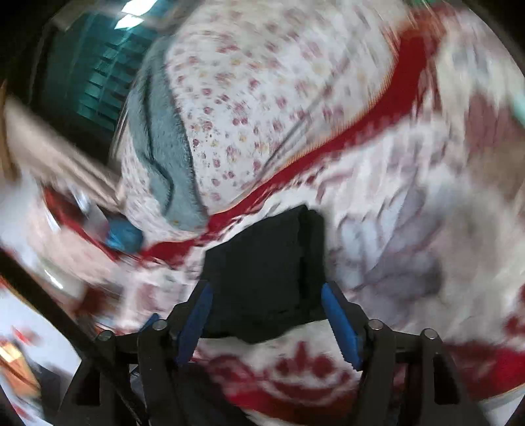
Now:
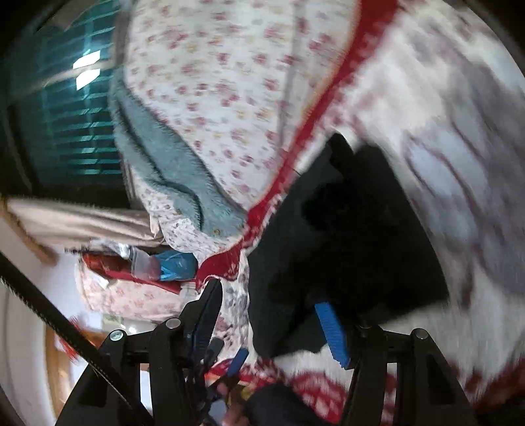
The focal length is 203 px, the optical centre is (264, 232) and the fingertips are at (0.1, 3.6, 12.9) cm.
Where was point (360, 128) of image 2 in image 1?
[321, 194]
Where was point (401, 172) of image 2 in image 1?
[331, 235]
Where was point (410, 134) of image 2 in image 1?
[349, 215]
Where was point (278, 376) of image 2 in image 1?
[197, 356]
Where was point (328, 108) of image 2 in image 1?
[310, 168]
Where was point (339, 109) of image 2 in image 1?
[315, 171]
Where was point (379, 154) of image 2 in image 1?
[321, 220]
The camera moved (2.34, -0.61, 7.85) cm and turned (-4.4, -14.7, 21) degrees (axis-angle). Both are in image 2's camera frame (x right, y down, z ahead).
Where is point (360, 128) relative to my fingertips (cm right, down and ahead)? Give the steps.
In image 1: (321, 194)
Lens distortion: too large to triangulate
Depth by eye ≈ 17.0 cm
Right of the camera ≈ 9.8 cm
Down from the camera ≈ -10.7 cm
Offset = (right, down, depth) − fingertips = (9.8, -10.7, 17.0) − (0.1, 3.6, 12.9) = (9.7, -14.3, 4.1) cm
Between the fingers? no
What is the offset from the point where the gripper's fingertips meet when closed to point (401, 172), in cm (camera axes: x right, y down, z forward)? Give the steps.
In image 1: (331, 235)
Lens distortion: too large to triangulate
Depth by eye ≈ 11.9 cm
Right of the camera ≈ 10.1 cm
Down from the camera ≈ -4.4 cm
Offset = (right, down, depth) − fingertips = (10.1, -4.4, 11.9) − (0.1, 3.6, 12.9) = (10.0, -8.0, -1.0) cm
Between the fingers? no
